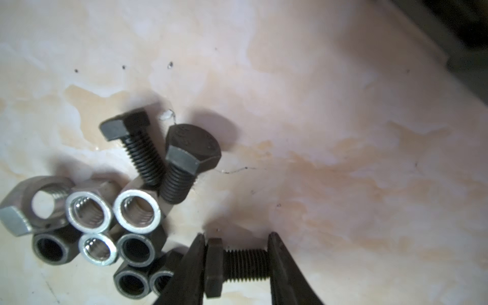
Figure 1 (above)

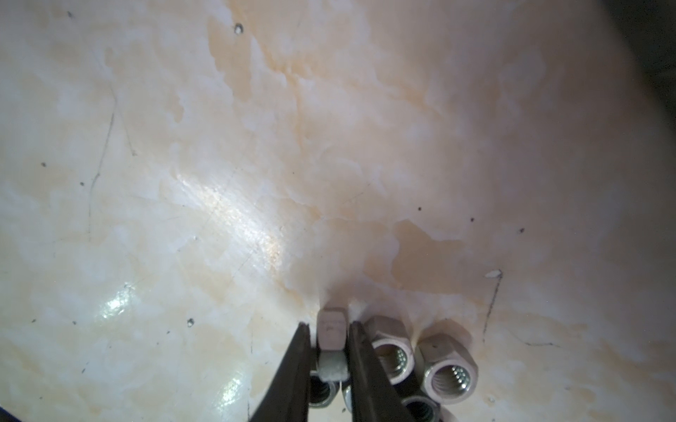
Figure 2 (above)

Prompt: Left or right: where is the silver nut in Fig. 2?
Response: Right.

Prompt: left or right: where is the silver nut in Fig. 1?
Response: Left.

